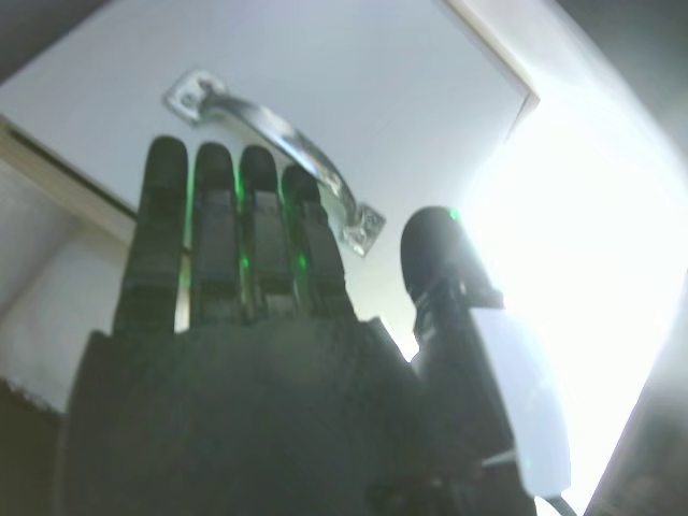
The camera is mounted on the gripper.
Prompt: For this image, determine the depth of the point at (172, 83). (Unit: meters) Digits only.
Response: 0.208

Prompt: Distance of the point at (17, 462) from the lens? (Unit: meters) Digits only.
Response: 0.360

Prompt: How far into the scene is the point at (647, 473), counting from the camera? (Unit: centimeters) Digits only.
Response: 163.1

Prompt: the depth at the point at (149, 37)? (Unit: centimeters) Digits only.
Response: 20.3

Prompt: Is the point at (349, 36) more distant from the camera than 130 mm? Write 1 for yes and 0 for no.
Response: 1

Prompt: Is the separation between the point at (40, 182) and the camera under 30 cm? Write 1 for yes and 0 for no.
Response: 1

